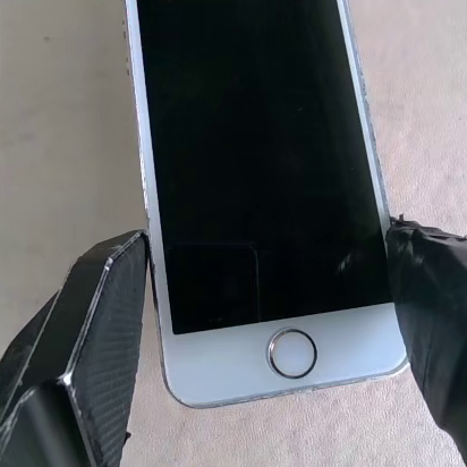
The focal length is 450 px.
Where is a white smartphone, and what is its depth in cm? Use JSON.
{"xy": [262, 184], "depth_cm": 10.1}
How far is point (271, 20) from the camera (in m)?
0.109
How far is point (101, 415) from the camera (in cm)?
6.7
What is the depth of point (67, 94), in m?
0.123
